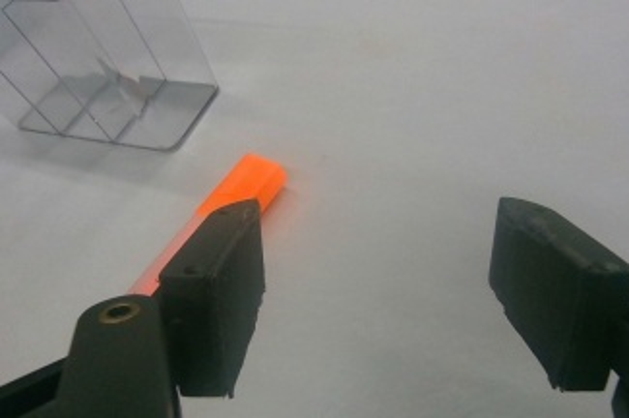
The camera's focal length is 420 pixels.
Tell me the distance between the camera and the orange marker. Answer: It's about 7.6 inches away.
